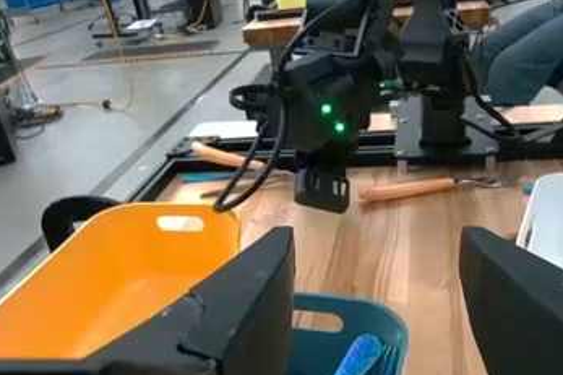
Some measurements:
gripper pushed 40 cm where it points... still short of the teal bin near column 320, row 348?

No.

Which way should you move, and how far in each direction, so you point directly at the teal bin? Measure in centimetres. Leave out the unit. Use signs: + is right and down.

[-2.1, +18.4]

